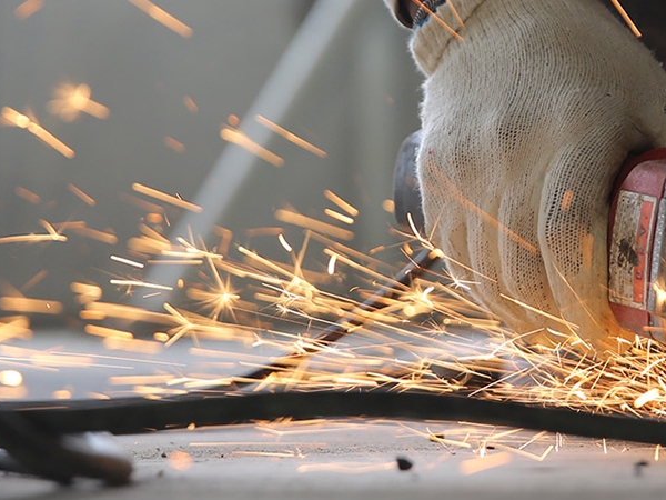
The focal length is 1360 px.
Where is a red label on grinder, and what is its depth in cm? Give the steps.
Pixel: (632, 248)
Endpoints: (627, 306), (635, 192)
Size in pixels = √((635 − 627)² + (306 − 192)²) = 114 px
Real size ≈ 5.2 cm
Depth = focal length × real size / size in pixels = 1360 × 5.2 / 114 = 62.0 cm
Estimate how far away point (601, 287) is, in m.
0.65
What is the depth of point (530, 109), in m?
0.68
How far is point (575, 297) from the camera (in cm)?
65.7
